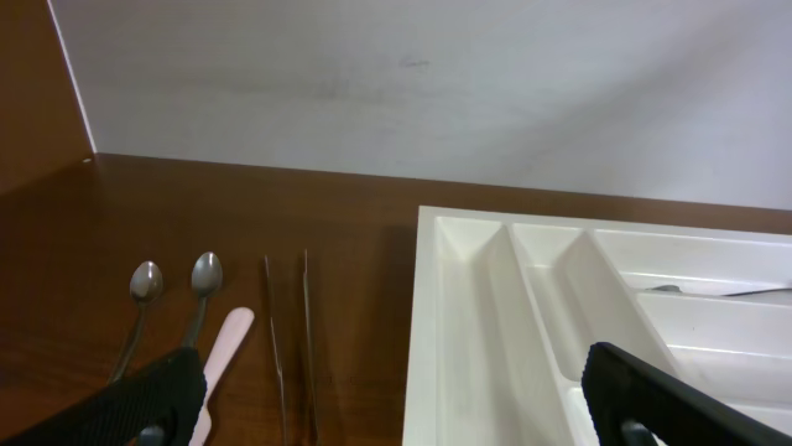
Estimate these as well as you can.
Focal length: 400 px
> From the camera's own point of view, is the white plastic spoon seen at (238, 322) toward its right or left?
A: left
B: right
A
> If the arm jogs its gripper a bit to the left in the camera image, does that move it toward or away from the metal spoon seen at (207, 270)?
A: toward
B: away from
A
